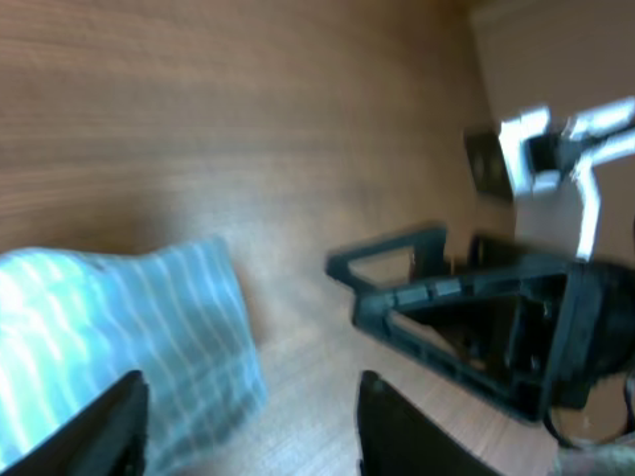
Is the fingertip distance to the cloth seen at [60, 317] shorter than 60 millimetres? Answer in JSON. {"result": false}
